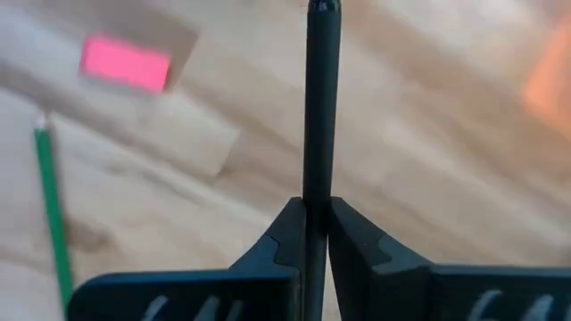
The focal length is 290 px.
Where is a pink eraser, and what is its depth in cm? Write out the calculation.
Position in the image: (129, 65)
Endpoints: (119, 82), (130, 43)
Apparent span = sqrt((130 - 119)^2 + (82 - 43)^2) = 41 px
True span ≈ 2.4 cm
Distance = focal length * true span / apparent span = 290 * 2.4 / 41 = 17.0 cm
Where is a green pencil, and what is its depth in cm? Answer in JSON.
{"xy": [46, 161], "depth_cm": 17.3}
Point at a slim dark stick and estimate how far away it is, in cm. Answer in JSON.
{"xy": [324, 16], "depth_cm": 8.3}
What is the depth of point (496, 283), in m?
0.035
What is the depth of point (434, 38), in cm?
20.5
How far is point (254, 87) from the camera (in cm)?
18.9
